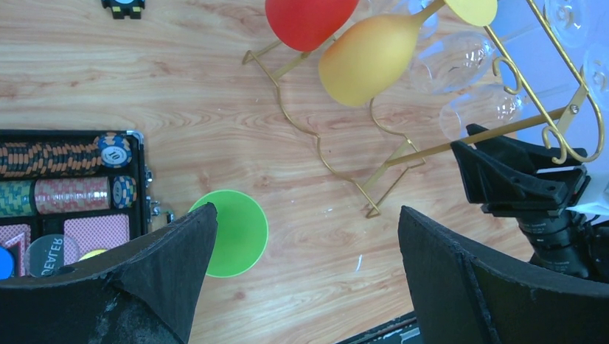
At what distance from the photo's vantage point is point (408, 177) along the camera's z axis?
63.0 cm

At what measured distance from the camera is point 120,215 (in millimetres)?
393

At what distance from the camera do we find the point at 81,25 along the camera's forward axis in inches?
17.04

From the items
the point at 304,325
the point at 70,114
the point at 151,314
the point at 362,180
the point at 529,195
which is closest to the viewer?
the point at 151,314

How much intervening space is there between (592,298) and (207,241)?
12.3cm

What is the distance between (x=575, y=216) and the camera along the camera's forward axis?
0.341 m

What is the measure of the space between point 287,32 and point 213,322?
1.259ft

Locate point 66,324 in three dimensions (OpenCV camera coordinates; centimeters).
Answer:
(-4.3, 2.8, 5.8)

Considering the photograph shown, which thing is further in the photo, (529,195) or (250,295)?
(250,295)

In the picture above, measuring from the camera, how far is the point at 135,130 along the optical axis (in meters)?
0.439

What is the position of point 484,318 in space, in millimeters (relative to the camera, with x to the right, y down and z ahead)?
(44, 36, 76)

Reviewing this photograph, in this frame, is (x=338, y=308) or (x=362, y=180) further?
(x=362, y=180)

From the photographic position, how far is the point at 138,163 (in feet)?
1.315

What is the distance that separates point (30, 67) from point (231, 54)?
0.261m

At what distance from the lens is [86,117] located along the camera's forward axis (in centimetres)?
41.7

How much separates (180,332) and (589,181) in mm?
396

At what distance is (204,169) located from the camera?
1.538ft
